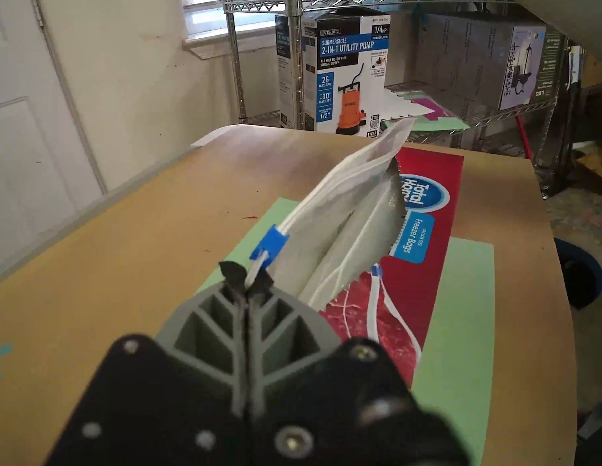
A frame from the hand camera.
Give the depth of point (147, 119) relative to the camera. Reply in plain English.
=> 98.7 cm from the camera.
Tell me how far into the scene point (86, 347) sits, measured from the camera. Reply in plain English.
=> It's about 21.3 cm away.
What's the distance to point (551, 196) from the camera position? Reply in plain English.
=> Roughly 152.6 cm.
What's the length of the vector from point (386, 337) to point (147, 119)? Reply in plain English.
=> It comes to 104.2 cm.
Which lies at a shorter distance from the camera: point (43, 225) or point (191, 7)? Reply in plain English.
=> Point (191, 7).
